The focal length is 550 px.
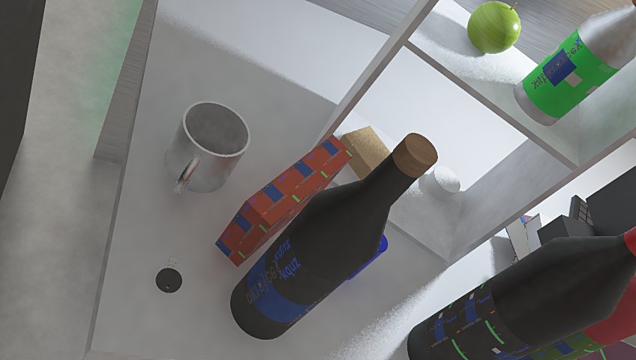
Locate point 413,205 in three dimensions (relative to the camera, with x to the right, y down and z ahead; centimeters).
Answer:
(14.4, 3.9, 83.6)

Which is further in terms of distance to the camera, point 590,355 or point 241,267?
point 590,355

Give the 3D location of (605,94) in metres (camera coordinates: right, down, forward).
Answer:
(0.359, -0.107, 0.690)

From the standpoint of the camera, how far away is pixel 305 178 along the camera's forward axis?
24.94 inches

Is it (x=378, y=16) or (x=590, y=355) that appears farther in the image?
(x=378, y=16)

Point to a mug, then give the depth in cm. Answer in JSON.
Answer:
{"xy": [212, 136], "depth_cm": 70.4}

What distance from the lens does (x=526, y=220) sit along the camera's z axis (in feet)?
2.834

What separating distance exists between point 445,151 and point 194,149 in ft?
1.673

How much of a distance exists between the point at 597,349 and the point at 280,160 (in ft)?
1.496

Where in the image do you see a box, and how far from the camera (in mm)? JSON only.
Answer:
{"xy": [282, 199], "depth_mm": 599}

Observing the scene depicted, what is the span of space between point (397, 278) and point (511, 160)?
0.835ft

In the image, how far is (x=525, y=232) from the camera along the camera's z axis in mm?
850

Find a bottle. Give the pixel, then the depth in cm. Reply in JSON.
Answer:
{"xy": [325, 243], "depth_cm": 46.6}

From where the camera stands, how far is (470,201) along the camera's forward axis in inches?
34.19

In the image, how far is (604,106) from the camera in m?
0.675

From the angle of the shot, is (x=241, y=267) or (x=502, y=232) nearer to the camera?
(x=241, y=267)

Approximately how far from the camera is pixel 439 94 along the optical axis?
3.532ft

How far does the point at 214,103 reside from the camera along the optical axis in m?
0.661

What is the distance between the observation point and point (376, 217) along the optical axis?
0.455 meters

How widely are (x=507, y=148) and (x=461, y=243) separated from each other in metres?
0.363

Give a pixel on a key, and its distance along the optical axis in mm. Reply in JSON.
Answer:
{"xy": [169, 277], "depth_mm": 587}
